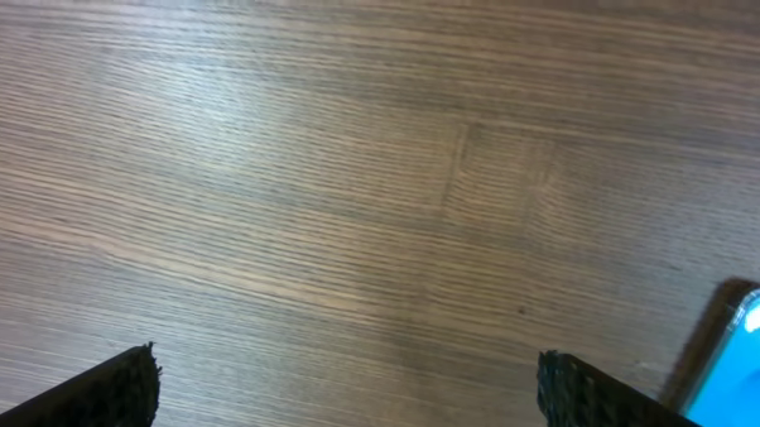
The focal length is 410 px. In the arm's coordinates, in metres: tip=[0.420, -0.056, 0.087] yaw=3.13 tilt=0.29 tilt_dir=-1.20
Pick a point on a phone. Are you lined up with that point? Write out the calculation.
Phone: pixel (722, 406)
Spot straight below the gripper: (378, 263)
Error right in the picture ≈ 0.155 m
Error up in the picture ≈ -0.058 m
Picture right, in the arm's axes = (cos(yaw), sin(yaw)) = (cos(3.13), sin(3.13)) = (-1.000, 0.012)
Picture up, in the arm's axes = (-sin(yaw), cos(yaw)) = (-0.012, -1.000)
Move = error right × picture right + error up × picture up = 0.155 × (-1.000, 0.012) + (-0.058) × (-0.012, -1.000) = (-0.154, 0.060) m
Target = tip + move = (0.420, -0.056) + (-0.154, 0.060) = (0.266, 0.004) m
Distance to move = √((-0.154)² + 0.060²) = 0.165 m
Lined up (within 0.02 m)? 0.165 ≥ 0.02, so no
